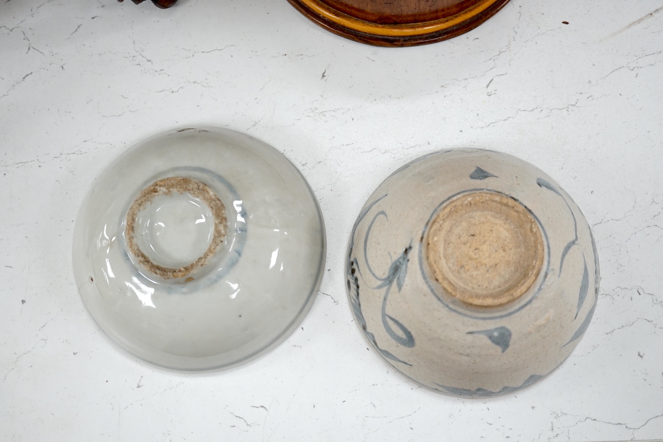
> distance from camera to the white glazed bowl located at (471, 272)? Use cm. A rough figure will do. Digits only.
40
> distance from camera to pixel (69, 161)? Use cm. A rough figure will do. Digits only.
58
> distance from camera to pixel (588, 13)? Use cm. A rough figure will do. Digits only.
57
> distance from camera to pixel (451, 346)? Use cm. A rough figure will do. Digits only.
42
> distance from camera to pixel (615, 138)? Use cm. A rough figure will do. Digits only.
56
